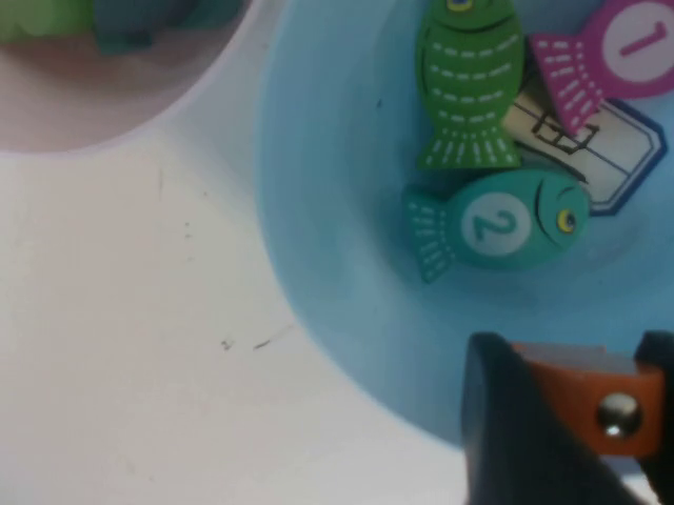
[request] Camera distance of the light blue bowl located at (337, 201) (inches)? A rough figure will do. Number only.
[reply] 6
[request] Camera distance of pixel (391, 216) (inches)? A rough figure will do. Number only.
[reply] 6
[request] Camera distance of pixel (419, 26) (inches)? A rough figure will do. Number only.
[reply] 6
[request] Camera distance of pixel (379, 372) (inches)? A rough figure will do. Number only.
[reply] 5
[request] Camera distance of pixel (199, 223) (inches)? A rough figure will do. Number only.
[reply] 7
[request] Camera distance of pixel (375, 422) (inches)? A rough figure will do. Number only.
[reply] 8
